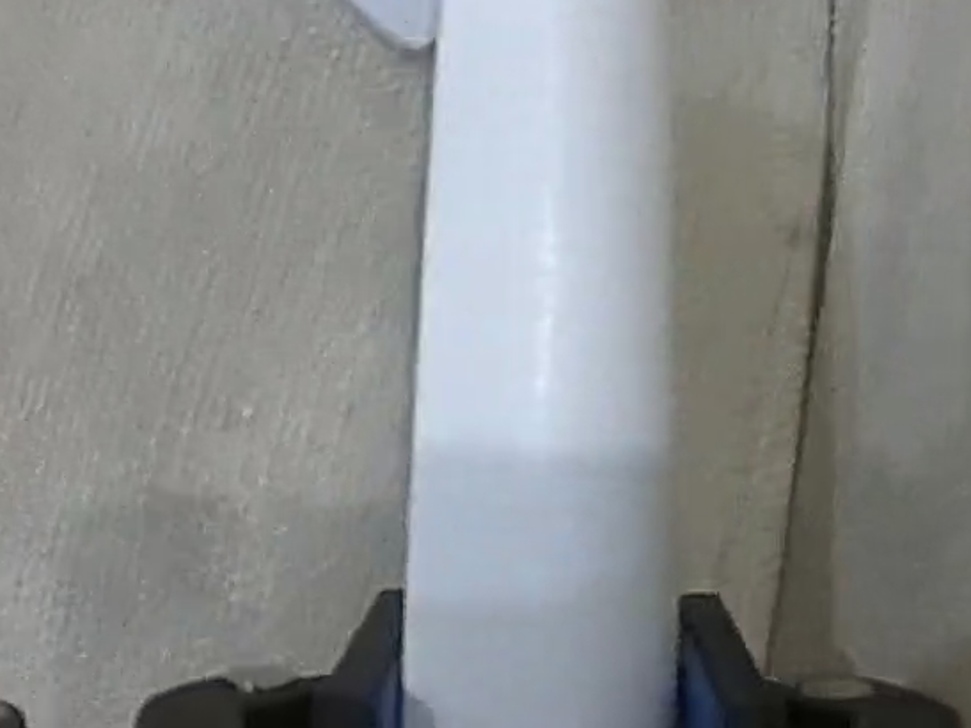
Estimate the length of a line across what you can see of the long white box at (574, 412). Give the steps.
Real size ≈ 2.5 cm
Opposite edges: (412, 407), (673, 416)
Apparent size = √((673 - 412)² + (416 - 407)²) = 261 px
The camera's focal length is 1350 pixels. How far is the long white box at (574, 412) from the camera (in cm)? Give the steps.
Depth = focal length × real size / apparent size = 1350 × 2.5 / 261 = 12.9 cm
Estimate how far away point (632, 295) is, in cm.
13.4
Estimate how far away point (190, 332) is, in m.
0.212
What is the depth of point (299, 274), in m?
0.215
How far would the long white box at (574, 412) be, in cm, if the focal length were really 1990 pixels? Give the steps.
Depth = focal length × real size / apparent size = 1990 × 2.5 / 261 = 19.1 cm
